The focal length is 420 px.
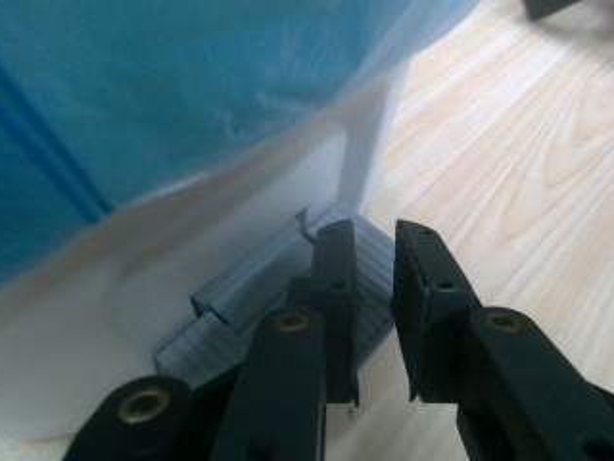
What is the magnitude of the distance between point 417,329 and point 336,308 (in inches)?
0.62

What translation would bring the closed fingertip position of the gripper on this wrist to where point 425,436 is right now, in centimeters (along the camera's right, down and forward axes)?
(1.7, 5.2, 0.6)

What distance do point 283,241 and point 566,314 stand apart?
0.365 feet

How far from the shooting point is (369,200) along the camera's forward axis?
17.1 centimetres

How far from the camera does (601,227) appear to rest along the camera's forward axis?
0.553ft

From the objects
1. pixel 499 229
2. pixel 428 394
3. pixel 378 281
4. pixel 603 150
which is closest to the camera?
pixel 428 394

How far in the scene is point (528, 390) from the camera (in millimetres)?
50

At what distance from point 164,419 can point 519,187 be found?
175 mm

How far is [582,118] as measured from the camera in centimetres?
21.2

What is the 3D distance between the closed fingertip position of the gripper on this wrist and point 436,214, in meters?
0.069

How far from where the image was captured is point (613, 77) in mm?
237

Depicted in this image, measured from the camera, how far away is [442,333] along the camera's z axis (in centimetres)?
7.2

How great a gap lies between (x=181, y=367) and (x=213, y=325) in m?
0.011

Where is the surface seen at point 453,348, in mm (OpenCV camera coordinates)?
(26, 21, 72)

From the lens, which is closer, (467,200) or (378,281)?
(378,281)

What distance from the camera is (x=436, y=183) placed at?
17.9 cm

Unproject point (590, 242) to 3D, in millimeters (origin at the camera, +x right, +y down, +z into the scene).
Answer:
(117, 5, 163)

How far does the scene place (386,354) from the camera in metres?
0.126

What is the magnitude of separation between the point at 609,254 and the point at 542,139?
69 millimetres

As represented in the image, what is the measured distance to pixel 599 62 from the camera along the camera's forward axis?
0.810 feet

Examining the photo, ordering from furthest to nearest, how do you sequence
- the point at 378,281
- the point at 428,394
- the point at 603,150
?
the point at 603,150
the point at 378,281
the point at 428,394

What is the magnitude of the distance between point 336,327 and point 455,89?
0.629 feet

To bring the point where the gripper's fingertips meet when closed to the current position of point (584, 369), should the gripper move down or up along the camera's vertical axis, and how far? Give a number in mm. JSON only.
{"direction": "down", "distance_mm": 39}

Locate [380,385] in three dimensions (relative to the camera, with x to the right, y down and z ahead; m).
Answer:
(0.023, 0.048, 0.127)

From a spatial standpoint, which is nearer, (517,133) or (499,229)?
(499,229)

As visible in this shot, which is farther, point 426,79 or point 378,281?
point 426,79

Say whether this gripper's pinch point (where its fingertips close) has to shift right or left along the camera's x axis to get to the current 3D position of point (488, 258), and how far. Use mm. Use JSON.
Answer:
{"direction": "right", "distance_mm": 53}
